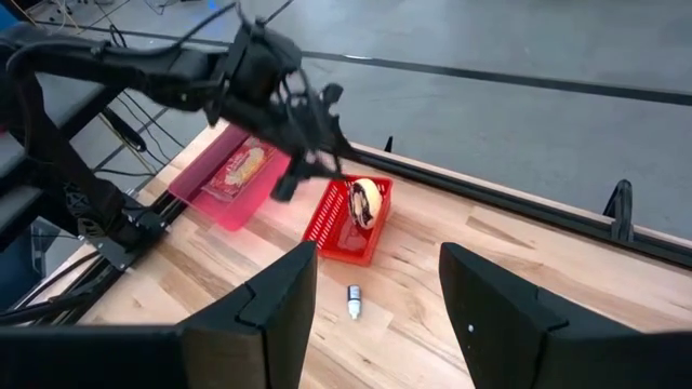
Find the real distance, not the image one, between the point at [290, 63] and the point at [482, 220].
roughly 0.372 m
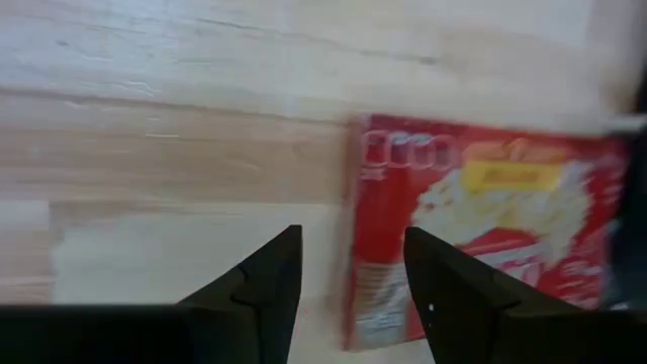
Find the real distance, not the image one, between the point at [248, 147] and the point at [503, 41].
roughly 0.133 m
